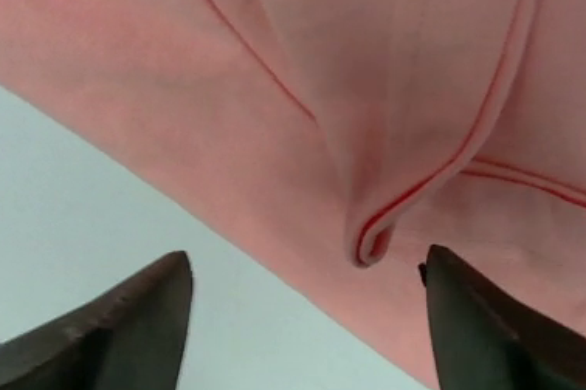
How far are the fingers' ends from the cloth at pixel column 515, row 37 (inches)? 2.7 in
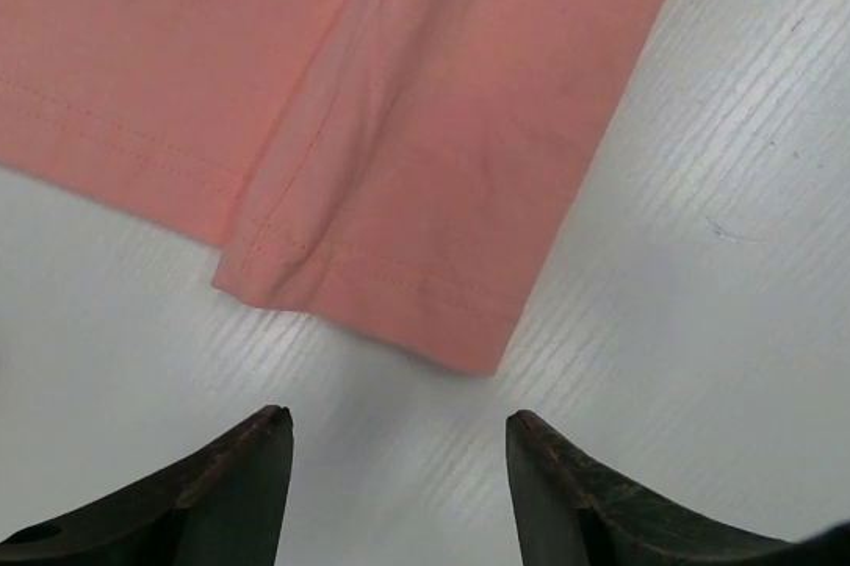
How far are the fingers' ends from the pink shirt at pixel column 378, row 133 (inches)? 3.3 in
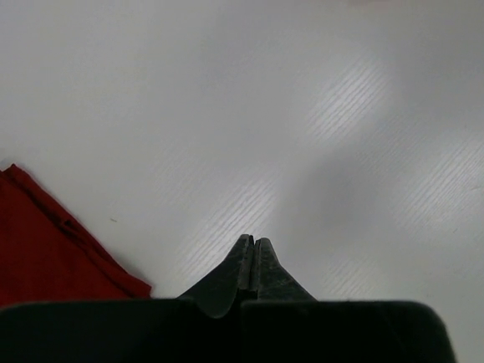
How far are the fingers' ends from the cloth at pixel column 53, row 261 (inches)? 9.2 in
